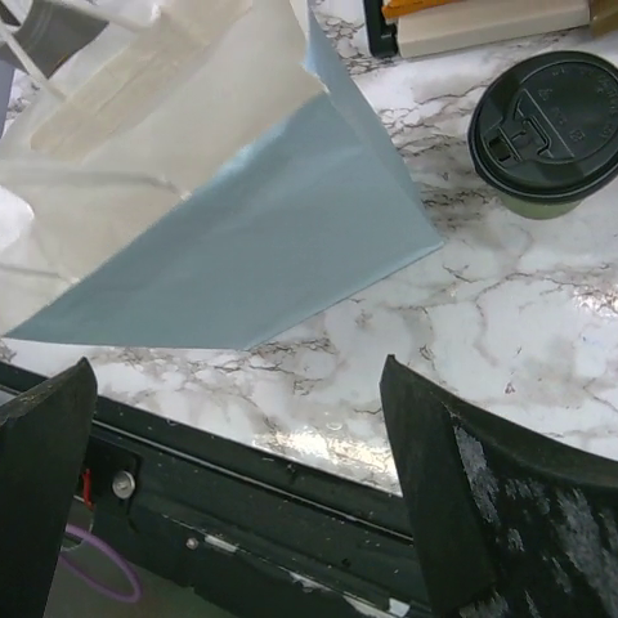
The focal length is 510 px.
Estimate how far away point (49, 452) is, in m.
0.117
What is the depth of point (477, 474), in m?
0.086
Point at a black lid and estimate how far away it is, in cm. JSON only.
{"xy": [555, 125], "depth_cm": 28.8}
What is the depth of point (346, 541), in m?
0.445
